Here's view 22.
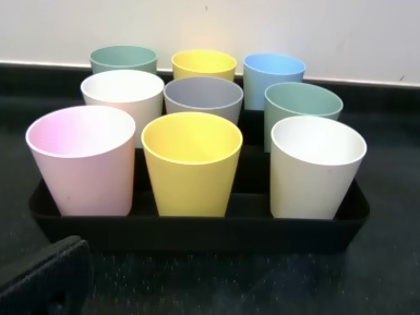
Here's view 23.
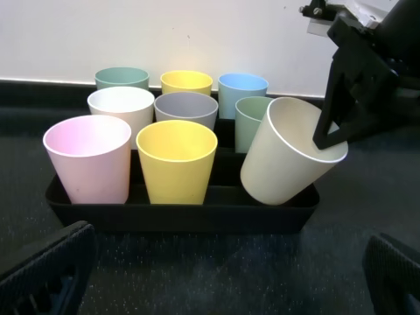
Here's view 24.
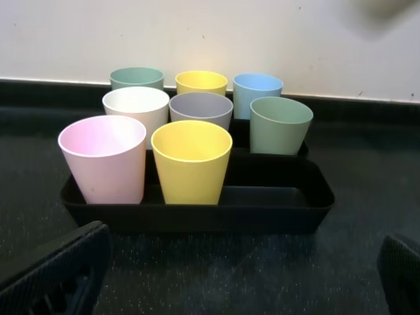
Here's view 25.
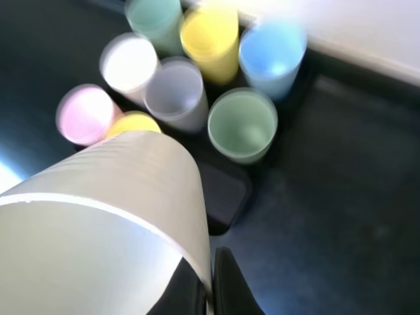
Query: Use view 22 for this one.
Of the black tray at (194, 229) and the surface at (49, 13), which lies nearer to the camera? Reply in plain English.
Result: The black tray at (194, 229), I think.
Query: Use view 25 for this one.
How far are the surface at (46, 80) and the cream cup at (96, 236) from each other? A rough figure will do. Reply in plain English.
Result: approx 45 centimeters
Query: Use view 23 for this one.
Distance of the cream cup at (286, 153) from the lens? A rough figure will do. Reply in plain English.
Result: Around 24 centimeters.
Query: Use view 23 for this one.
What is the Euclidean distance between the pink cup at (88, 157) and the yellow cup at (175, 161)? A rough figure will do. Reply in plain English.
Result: That's roughly 8 centimeters.
